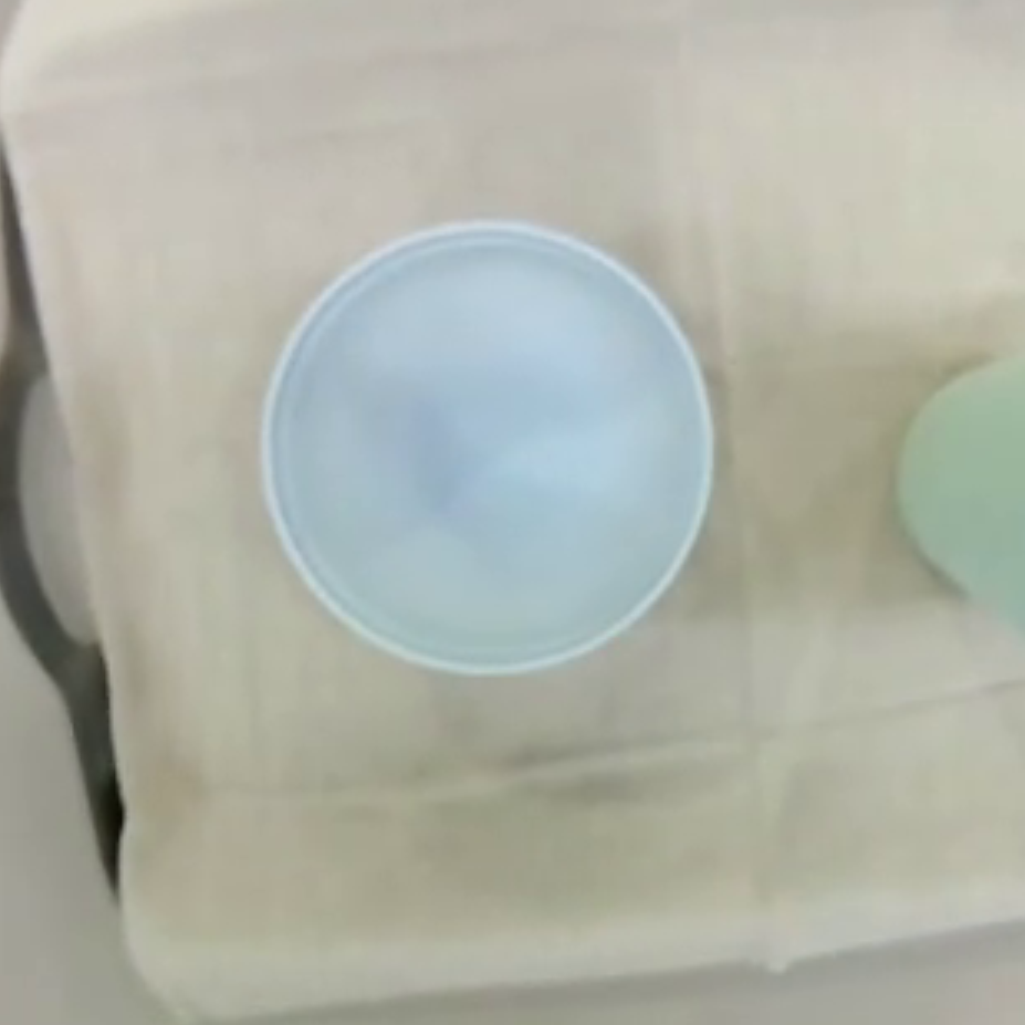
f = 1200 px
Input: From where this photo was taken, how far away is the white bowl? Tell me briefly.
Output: Maybe 13.2 in.
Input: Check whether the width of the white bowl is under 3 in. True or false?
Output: false
